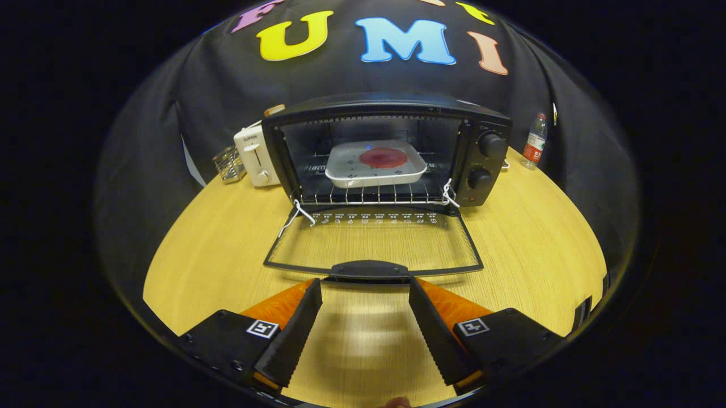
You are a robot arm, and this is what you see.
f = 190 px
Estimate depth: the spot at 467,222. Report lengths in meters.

around 0.267 m

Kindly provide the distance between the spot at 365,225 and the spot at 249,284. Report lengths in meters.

around 0.209 m

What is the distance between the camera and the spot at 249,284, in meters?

around 0.214 m

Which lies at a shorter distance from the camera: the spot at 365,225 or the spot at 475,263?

the spot at 475,263

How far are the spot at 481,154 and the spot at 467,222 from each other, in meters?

around 0.128 m

